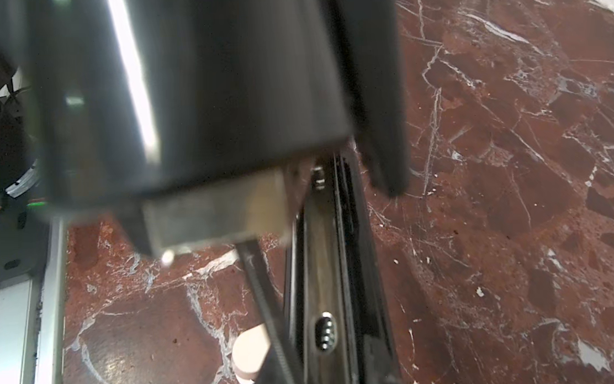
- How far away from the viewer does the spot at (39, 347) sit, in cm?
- 27.6 centimetres
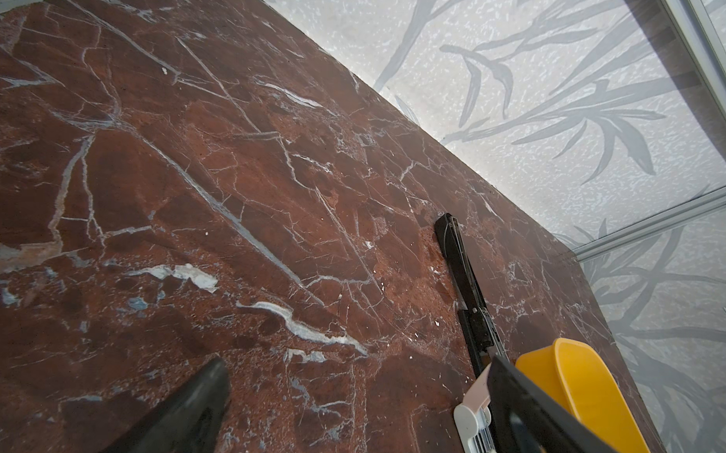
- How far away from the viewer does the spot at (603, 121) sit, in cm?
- 58.6 centimetres
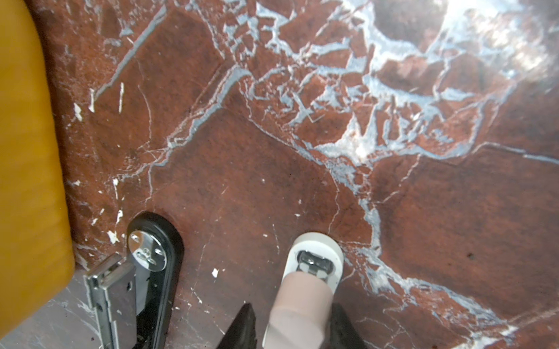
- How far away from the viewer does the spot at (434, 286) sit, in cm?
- 10.2 centimetres
